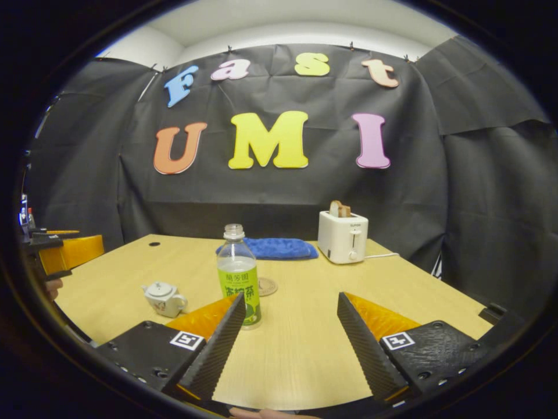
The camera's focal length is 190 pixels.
Input: Guess how far the spot at pixel 297,180 is from the lens.
Output: 30.0 in
Input: Taking the spot at pixel 336,215 as the closer one, how much farther is the spot at pixel 315,207?
Output: 6.0 in
Input: Could you estimate how far the bottle @ 238,273 is from the camera?
Output: 9.6 in
Input: Can you tell me whether the spot at pixel 362,225 or the spot at pixel 196,179 is closer to the camera?
Output: the spot at pixel 362,225
